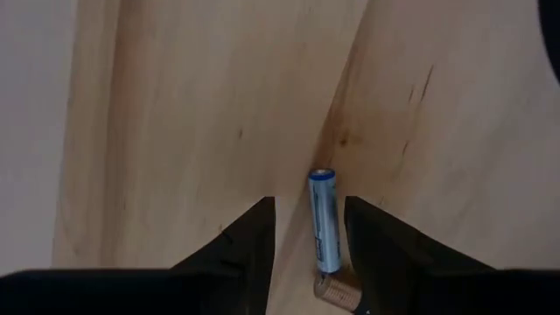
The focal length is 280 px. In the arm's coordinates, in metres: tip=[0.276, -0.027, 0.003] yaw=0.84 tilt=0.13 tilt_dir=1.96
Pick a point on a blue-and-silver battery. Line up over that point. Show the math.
Blue-and-silver battery: at (324, 220)
Going straight down, the gripper lands at: (308, 209)
Error right in the picture ≈ 0.005 m
Error up in the picture ≈ -0.003 m
Picture right, in the arm's axes = (cos(yaw), sin(yaw)) = (cos(0.84), sin(0.84)) = (0.667, 0.745)
Picture up, in the arm's axes = (-sin(yaw), cos(yaw)) = (-0.745, 0.667)
Move = error right × picture right + error up × picture up = 0.005 × (0.667, 0.745) + (-0.003) × (-0.745, 0.667) = (0.006, 0.002) m
Target = tip + move = (0.276, -0.027) + (0.006, 0.002) = (0.282, -0.025) m
Length of the move = √(0.006² + 0.002²) = 0.006 m
Already lined up (within 0.02 m)? 0.006 < 0.02, so yes
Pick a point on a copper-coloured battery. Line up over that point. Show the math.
Copper-coloured battery: at (341, 289)
Going straight down, the gripper lands at: (308, 209)
Error right in the picture ≈ 0.014 m
Error up in the picture ≈ -0.035 m
Picture right, in the arm's axes = (cos(yaw), sin(yaw)) = (cos(0.84), sin(0.84)) = (0.667, 0.745)
Picture up, in the arm's axes = (-sin(yaw), cos(yaw)) = (-0.745, 0.667)
Move = error right × picture right + error up × picture up = 0.014 × (0.667, 0.745) + (-0.035) × (-0.745, 0.667) = (0.035, -0.013) m
Target = tip + move = (0.276, -0.027) + (0.035, -0.013) = (0.311, -0.040) m
Length of the move = √(0.035² + (-0.013)²) = 0.037 m
Already lined up (within 0.02 m)? 0.037 ≥ 0.02, so no
